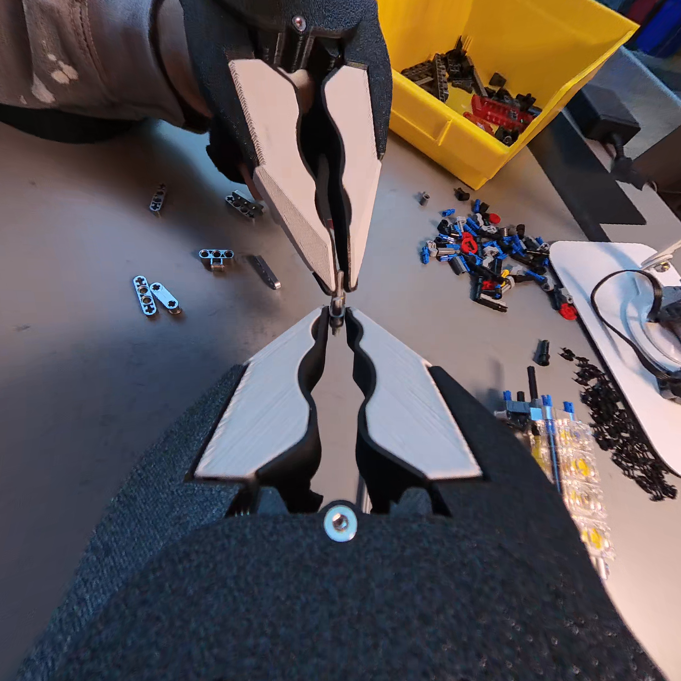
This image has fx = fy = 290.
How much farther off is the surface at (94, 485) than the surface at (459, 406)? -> 62 mm
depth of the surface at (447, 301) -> 239 mm
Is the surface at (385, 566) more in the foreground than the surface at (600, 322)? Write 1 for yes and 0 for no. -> 1
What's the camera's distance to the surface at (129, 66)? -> 183 mm
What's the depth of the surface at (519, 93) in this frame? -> 407 mm
